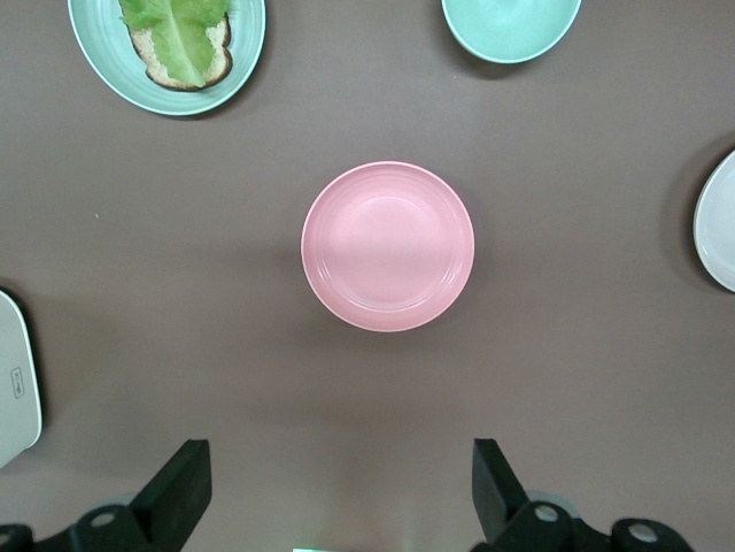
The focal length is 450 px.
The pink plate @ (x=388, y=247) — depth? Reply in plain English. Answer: The camera sees the pink plate @ (x=388, y=247) at a depth of 20.9 inches.
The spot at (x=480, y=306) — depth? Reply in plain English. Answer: The camera sees the spot at (x=480, y=306) at a depth of 21.7 inches.
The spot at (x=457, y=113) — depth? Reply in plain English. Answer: The camera sees the spot at (x=457, y=113) at a depth of 19.3 inches.
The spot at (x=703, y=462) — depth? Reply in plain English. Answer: The camera sees the spot at (x=703, y=462) at a depth of 23.9 inches.
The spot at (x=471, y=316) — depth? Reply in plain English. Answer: The camera sees the spot at (x=471, y=316) at a depth of 21.9 inches.
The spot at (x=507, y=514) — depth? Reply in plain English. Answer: The camera sees the spot at (x=507, y=514) at a depth of 4.4 inches.
